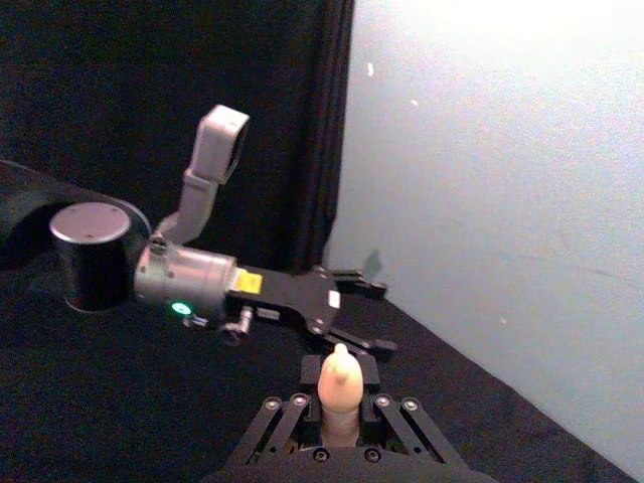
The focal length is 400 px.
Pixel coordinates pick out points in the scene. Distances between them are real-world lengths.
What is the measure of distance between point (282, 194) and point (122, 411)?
0.70 m

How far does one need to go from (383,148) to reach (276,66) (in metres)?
0.34

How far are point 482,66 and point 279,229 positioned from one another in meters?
0.61

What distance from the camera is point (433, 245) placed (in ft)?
2.16

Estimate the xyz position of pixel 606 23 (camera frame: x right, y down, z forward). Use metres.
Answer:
(0.304, -0.231, 0.417)

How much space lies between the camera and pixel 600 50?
0.42 m

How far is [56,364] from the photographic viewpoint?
417 mm

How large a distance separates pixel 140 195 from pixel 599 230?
0.84m

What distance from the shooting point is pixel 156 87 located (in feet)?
2.74

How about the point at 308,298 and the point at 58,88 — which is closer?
the point at 308,298

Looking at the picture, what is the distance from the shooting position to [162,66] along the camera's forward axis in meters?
0.83

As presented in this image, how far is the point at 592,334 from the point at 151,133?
0.85 metres

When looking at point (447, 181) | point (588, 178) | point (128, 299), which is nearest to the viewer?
point (128, 299)

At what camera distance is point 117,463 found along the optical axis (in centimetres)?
30.9

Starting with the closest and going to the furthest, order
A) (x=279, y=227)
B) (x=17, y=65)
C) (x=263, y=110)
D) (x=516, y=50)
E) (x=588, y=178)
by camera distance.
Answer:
1. (x=588, y=178)
2. (x=516, y=50)
3. (x=17, y=65)
4. (x=263, y=110)
5. (x=279, y=227)

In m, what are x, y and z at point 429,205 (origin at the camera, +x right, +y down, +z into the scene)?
(0.186, -0.061, 0.671)

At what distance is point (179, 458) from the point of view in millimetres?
323

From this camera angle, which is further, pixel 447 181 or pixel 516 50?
pixel 447 181

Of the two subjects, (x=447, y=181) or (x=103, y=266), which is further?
(x=447, y=181)

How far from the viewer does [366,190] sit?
33.80 inches

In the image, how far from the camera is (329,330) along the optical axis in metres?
0.32

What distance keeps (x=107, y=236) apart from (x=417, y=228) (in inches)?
20.26

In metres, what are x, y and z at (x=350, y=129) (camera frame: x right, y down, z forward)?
(0.073, -0.265, 0.934)
